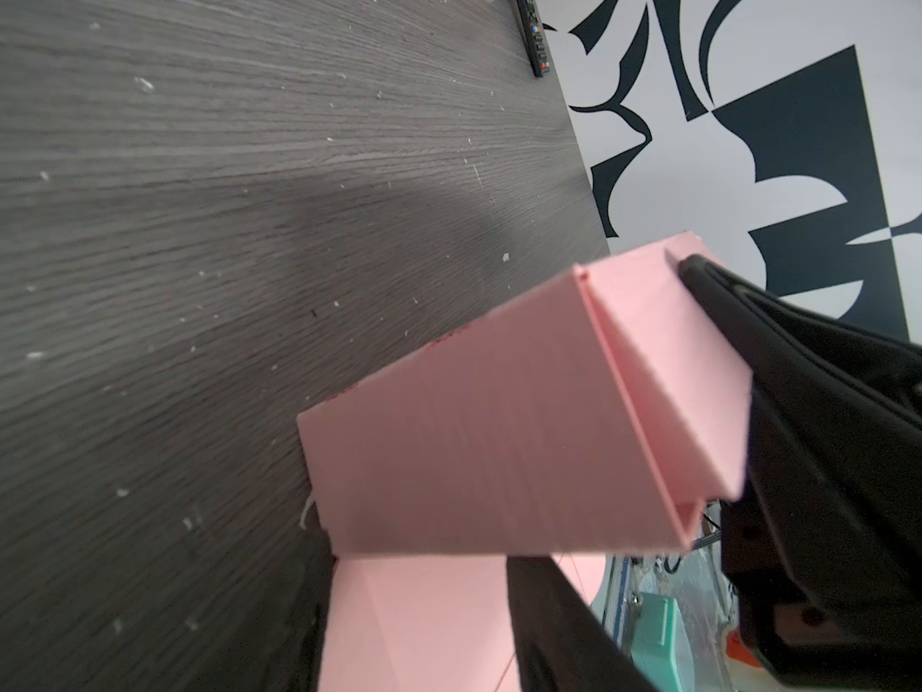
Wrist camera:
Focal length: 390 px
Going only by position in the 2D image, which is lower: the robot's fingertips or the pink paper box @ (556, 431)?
the robot's fingertips

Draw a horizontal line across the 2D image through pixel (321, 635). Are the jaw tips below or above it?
above

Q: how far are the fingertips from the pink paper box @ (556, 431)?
about 1.9 in

